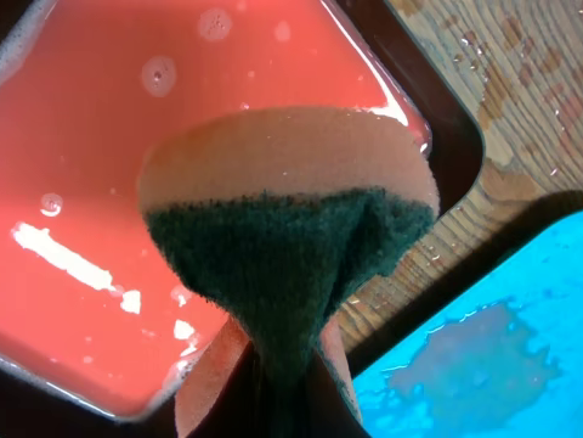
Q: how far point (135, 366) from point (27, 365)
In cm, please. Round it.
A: 6 centimeters
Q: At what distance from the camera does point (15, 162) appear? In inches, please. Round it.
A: 7 inches
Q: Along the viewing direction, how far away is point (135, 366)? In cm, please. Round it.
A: 23 centimeters
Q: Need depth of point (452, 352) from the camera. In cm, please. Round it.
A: 27 centimeters
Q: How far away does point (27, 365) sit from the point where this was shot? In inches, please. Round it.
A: 9 inches
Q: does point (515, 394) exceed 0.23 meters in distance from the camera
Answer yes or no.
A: Yes
